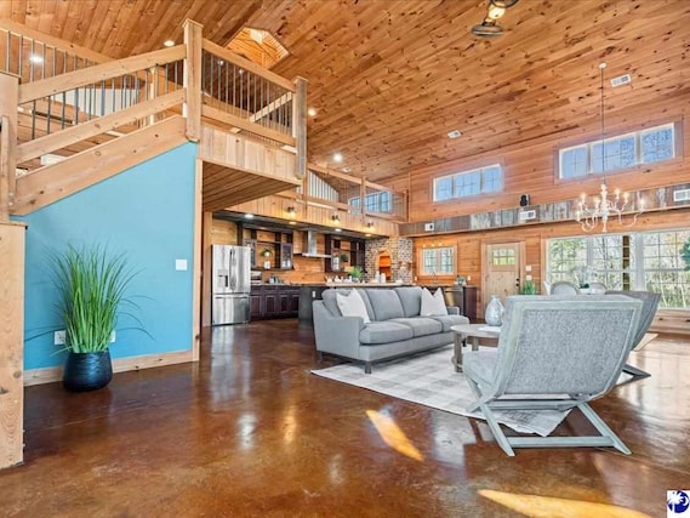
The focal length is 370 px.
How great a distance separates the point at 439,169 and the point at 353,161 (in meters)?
2.50

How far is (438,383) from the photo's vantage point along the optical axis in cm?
345

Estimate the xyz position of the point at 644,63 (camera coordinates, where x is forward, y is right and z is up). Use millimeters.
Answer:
(5911, 4987, 3249)

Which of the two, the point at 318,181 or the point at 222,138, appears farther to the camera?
the point at 318,181

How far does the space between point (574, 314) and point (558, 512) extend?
3.25 feet

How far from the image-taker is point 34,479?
1829 mm

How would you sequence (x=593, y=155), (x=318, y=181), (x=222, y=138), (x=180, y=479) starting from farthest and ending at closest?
(x=318, y=181)
(x=593, y=155)
(x=222, y=138)
(x=180, y=479)

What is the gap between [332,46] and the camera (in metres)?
6.21

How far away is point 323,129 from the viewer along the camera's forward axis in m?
9.05

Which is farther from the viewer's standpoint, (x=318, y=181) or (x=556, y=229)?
(x=318, y=181)

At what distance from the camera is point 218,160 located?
15.1 feet

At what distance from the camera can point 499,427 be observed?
2.23 meters

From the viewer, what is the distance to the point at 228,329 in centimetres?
723

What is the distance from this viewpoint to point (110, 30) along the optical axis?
19.0 feet

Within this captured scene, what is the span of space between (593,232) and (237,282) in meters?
7.81

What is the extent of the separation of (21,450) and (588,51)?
26.3ft

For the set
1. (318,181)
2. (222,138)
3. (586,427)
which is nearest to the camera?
(586,427)

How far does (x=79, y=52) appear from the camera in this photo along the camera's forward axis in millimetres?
4585

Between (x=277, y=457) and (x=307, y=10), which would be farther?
(x=307, y=10)

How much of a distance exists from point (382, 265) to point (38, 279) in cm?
878

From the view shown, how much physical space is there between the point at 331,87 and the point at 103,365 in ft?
20.4

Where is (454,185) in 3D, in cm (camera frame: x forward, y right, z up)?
(1024, 309, 209)

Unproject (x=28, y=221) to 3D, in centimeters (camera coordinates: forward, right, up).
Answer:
(339, -281, 33)
